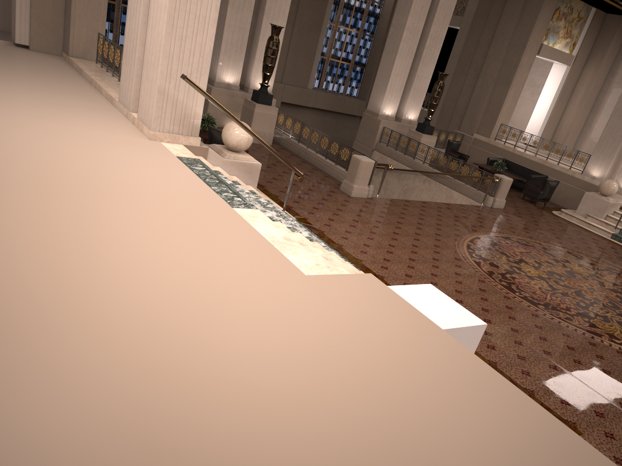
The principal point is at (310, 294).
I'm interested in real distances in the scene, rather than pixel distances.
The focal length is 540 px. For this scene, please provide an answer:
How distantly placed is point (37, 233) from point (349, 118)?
22995 millimetres

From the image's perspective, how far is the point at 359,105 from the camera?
969 inches

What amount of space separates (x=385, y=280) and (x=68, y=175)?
434cm

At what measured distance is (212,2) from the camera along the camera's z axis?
702 centimetres

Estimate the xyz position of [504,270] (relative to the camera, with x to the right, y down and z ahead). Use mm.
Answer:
(3482, -433, 9631)

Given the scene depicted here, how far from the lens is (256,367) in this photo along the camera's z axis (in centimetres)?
329

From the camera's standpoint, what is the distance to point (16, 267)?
360 cm

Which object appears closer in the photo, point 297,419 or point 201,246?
point 297,419

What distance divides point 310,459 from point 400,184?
14.9m

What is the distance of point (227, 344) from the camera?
3430 millimetres

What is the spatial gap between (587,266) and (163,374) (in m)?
10.8

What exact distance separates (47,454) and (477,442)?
7.57 feet

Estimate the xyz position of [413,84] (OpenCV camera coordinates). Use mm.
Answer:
(3348, -6888, 17507)

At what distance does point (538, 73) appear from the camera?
2391 cm

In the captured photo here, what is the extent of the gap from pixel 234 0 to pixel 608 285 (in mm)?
10896

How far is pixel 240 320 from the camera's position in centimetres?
374

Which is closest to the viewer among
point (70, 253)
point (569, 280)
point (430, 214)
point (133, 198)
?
point (70, 253)

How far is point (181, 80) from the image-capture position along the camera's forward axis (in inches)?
288

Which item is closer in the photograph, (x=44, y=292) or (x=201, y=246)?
(x=44, y=292)

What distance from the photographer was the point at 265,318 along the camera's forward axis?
385 centimetres

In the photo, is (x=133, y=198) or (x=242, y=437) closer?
(x=242, y=437)

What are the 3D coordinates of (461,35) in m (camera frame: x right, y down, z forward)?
(5.78, -9.96, 20.56)

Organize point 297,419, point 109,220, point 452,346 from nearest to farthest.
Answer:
point 297,419 → point 452,346 → point 109,220
